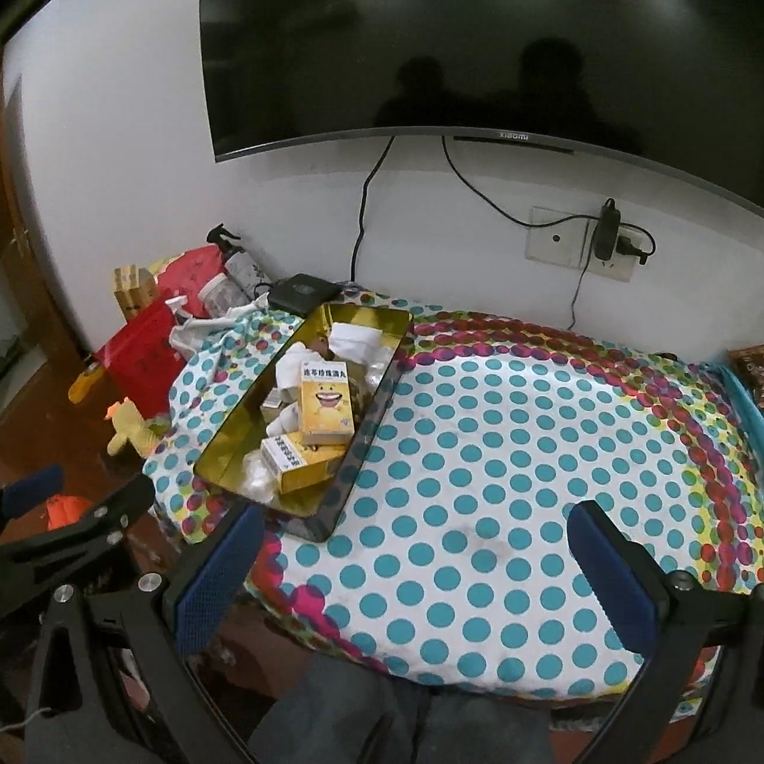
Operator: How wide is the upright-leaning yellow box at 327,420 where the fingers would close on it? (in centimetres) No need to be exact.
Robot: Approximately 5cm.
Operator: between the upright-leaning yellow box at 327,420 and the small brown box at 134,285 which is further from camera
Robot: It would be the small brown box.
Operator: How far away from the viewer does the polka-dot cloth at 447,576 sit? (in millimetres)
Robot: About 304mm.
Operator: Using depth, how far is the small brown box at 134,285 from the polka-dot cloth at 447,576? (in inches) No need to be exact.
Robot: My estimate is 28in.
